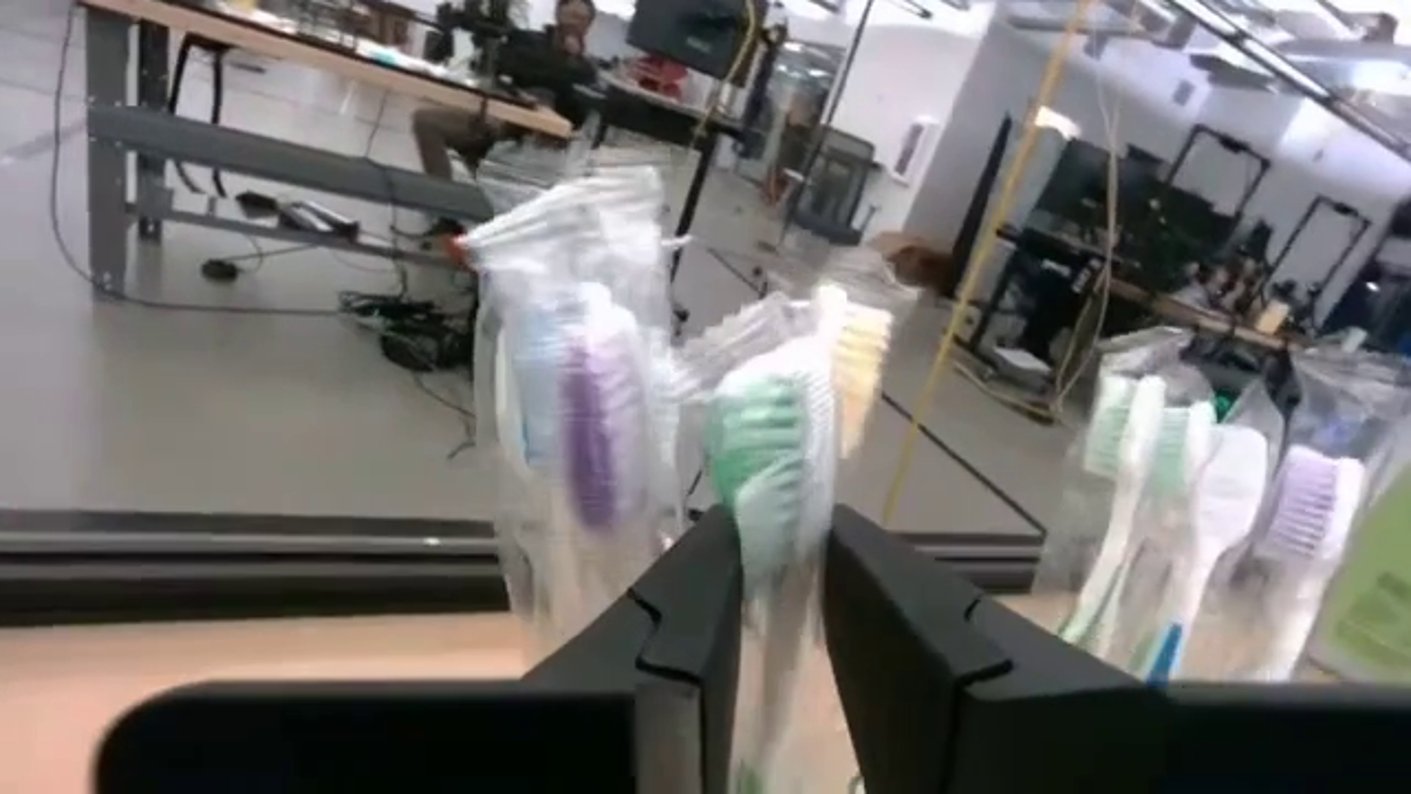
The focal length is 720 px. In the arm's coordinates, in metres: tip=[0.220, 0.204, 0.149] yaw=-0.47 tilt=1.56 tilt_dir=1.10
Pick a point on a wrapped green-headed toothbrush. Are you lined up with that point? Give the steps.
Wrapped green-headed toothbrush: at (759, 442)
Spot straight below the gripper: (777, 528)
Error right in the image ≈ -0.009 m
Error up in the image ≈ -0.006 m, ignoring height (the point only appears above the landing spot because of the viewpoint)
Image right, in the arm's axes = (cos(yaw), sin(yaw)) = (cos(-0.47), sin(-0.47)) = (0.892, -0.453)
Image up, in the arm's axes = (-sin(yaw), cos(yaw)) = (0.453, 0.892)
Move = error right × image right + error up × image up = -0.009 × (0.892, -0.453) + (-0.006) × (0.453, 0.892) = (-0.011, -0.001) m
Goal = tip + move = (0.220, 0.204) + (-0.011, -0.001) = (0.209, 0.203) m
Distance to move = √((-0.011)² + (-0.001)²) = 0.011 m
Lined up (within 0.02 m)? 0.011 < 0.02, so yes
